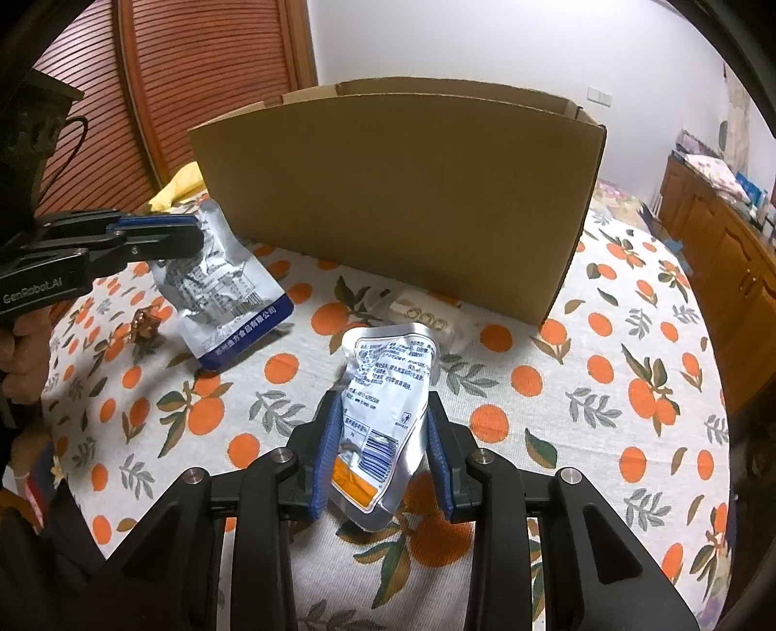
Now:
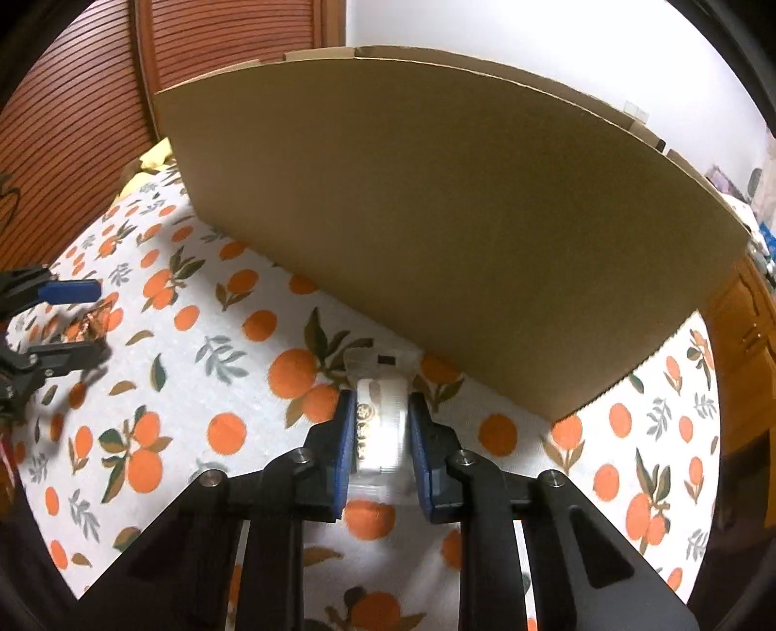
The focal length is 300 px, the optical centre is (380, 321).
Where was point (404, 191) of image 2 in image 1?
[394, 168]
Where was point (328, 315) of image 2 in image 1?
[351, 279]
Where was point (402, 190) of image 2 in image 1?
[393, 168]
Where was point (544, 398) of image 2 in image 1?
[523, 301]
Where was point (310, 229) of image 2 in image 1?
[333, 212]
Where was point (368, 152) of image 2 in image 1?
[370, 149]
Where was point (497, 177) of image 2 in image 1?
[443, 146]
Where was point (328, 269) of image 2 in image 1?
[348, 242]
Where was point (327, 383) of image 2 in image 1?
[358, 320]
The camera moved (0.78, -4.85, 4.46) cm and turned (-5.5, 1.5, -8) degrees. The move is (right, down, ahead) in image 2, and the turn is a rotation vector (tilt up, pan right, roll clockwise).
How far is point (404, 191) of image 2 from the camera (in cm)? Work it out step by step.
Match in image 1: (394, 168)
Lens distortion: too large to triangulate
Depth by eye ≈ 8.3 cm
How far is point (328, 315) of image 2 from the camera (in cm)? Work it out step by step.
Match in image 1: (351, 279)
Lens distortion: small
Corrected for the turn = (351, 279) rotated by (5.5, -1.5, 8) degrees = (351, 245)
Disparity in y = 245 - 315 = -70 px
Pixels from centre = 245 - 321 = -76 px
Depth = (focal length · move down - pixels from centre · move ahead) / disparity = (300 · (-4.85) - (-76) · 4.46) / (-70) = (-1455 - (-338.96)) / (-70) = -1116.04 / (-70) = 15.9 cm
